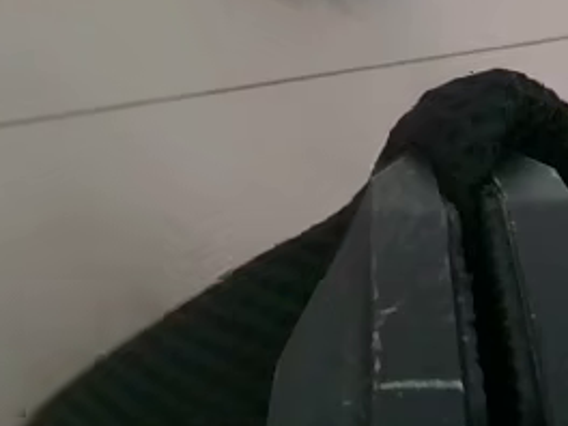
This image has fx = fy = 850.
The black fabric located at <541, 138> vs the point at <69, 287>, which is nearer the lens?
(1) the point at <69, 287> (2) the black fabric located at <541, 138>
(2) the black fabric located at <541, 138>
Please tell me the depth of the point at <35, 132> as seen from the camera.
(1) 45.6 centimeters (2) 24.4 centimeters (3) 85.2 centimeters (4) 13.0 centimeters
(2) 24.4 centimeters
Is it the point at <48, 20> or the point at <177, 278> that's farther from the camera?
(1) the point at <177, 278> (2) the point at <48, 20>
(2) the point at <48, 20>
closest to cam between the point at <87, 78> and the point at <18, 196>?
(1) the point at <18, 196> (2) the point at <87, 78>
(1) the point at <18, 196>
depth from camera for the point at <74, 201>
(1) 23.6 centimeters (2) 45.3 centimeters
(1) 23.6 centimeters
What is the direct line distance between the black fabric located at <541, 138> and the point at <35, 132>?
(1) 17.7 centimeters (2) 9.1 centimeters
(1) 17.7 centimeters
